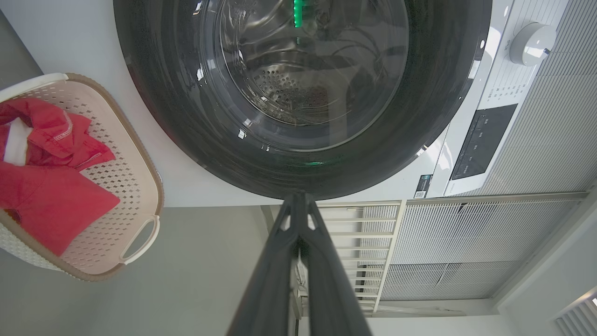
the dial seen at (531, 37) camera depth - 11.8 inches
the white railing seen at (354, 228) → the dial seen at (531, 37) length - 64.5 inches
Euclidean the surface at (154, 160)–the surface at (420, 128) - 19.8 inches
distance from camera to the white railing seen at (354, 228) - 71.6 inches
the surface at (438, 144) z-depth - 15.5 inches
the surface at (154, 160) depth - 18.1 inches
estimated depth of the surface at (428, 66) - 12.2 inches
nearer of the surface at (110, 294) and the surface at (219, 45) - the surface at (219, 45)
